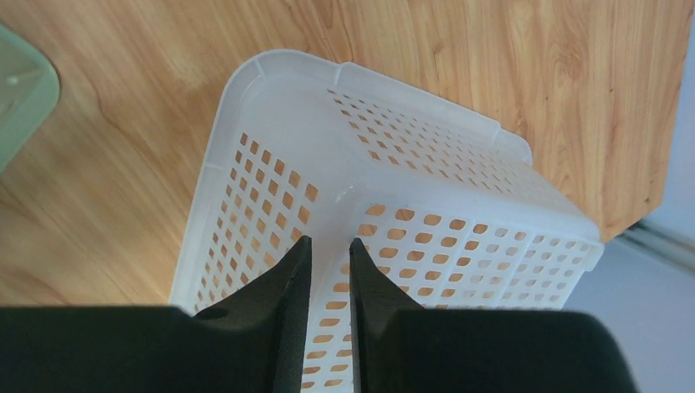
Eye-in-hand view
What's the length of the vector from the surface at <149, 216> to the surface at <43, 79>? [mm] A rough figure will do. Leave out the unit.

84

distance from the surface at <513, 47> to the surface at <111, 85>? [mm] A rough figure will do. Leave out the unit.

259

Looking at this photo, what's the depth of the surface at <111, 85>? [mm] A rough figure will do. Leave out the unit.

182

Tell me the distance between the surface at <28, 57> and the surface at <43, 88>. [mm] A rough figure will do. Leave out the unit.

14

